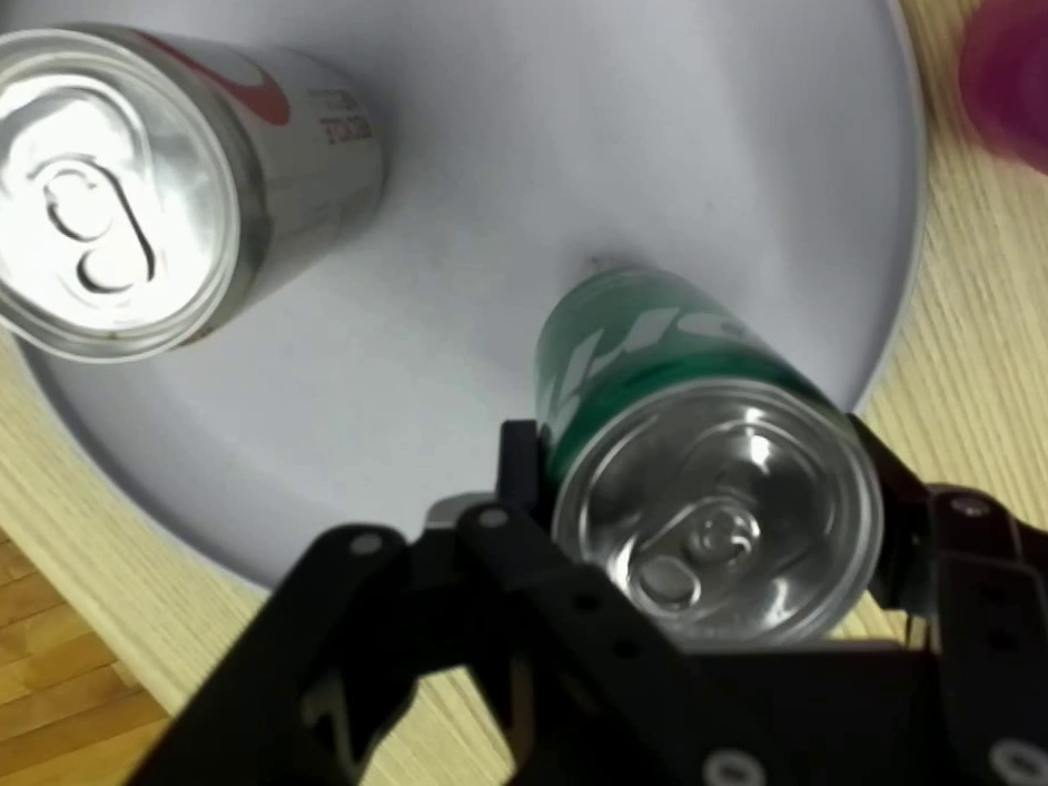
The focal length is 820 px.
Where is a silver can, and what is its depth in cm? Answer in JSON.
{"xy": [150, 166], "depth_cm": 13.3}
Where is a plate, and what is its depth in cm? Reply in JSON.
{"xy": [660, 125], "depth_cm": 22.9}
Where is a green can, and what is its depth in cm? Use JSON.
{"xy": [709, 470], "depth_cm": 13.7}
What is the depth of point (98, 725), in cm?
129.5
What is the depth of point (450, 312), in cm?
24.9
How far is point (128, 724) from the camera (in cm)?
129.3
